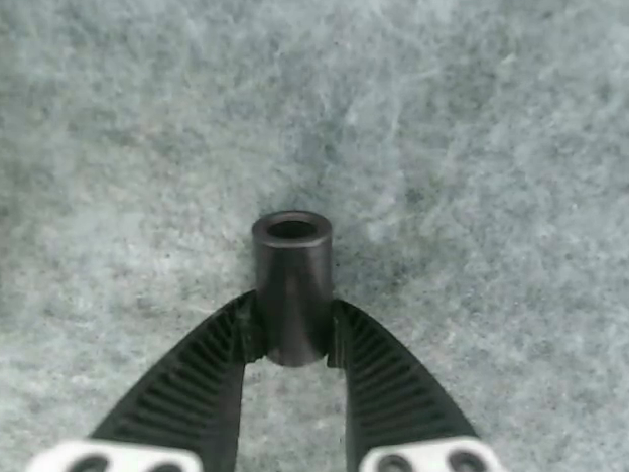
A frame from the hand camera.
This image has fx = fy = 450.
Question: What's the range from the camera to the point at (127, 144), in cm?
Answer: 11.4

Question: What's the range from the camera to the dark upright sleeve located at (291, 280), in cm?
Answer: 10.5

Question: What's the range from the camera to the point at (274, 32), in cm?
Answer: 10.6

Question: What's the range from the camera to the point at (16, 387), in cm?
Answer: 13.3

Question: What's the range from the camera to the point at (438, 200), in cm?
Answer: 11.6

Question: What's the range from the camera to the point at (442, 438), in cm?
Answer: 7.9

